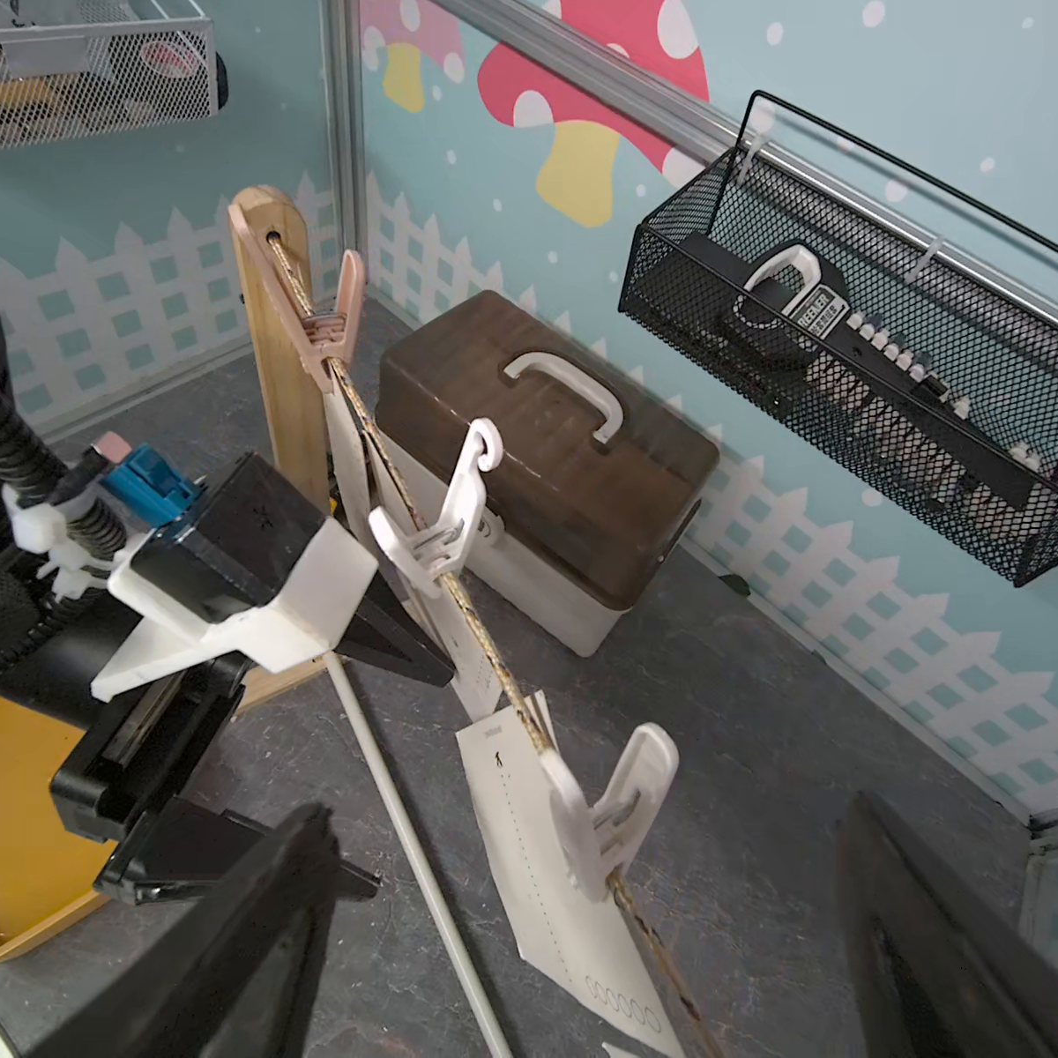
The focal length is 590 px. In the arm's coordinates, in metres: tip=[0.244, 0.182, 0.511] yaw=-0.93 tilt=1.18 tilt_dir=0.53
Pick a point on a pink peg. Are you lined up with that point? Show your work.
Pink peg: pixel (335, 321)
Going straight down, the gripper lands at: (417, 1011)
Gap right in the image ≈ -0.087 m
Gap up in the image ≈ 0.179 m
Image right, in the arm's axes = (cos(yaw), sin(yaw)) = (cos(-0.93), sin(-0.93)) = (0.598, -0.802)
Image up, in the arm's axes = (-sin(yaw), cos(yaw)) = (0.802, 0.598)
Move = gap right · image right + gap up · image up = -0.087 · (0.598, -0.802) + 0.179 · (0.802, 0.598) = (0.092, 0.177) m
Target = tip + move = (0.244, 0.182) + (0.092, 0.177) = (0.336, 0.359) m
Distance to move = √(0.092² + 0.177²) = 0.199 m
Lined up (within 0.02 m)? 0.199 ≥ 0.02, so no
